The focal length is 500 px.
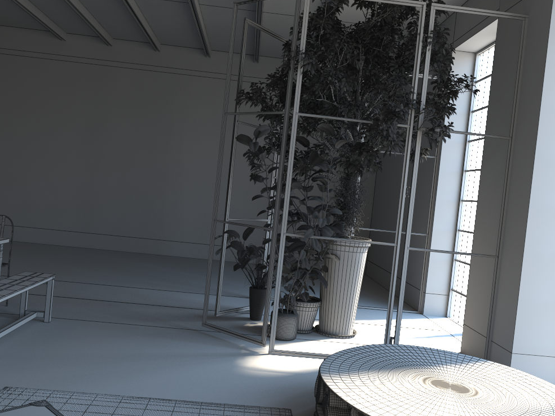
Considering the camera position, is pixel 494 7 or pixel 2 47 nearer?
pixel 494 7

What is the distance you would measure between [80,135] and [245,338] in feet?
23.3

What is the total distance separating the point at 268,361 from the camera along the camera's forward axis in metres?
4.48

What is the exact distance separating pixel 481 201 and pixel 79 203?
7.98m

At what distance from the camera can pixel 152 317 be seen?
5518mm

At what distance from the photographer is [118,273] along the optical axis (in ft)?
26.0

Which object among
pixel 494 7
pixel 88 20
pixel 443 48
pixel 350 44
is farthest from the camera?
pixel 88 20

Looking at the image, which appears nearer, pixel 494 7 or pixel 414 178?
pixel 414 178

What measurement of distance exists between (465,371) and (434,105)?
2947 mm

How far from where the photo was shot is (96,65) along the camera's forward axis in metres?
10.2

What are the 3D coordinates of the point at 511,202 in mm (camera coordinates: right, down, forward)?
(2181, -55, 4667)

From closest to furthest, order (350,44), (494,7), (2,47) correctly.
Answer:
(350,44), (494,7), (2,47)

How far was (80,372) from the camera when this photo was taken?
3.77 meters

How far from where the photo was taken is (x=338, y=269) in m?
5.43

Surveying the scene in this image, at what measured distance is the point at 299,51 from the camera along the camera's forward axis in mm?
4571

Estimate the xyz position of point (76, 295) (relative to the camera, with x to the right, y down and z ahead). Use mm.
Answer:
(-2477, 1083, 6163)

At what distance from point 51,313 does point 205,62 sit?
22.2 ft

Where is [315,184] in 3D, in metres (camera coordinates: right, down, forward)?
(0.80, -0.50, 10.53)

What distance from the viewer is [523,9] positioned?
481 centimetres

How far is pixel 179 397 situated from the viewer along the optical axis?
3520 millimetres

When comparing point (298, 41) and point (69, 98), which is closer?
point (298, 41)

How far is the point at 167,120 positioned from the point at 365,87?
18.7 feet

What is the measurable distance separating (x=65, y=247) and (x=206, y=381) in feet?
23.8
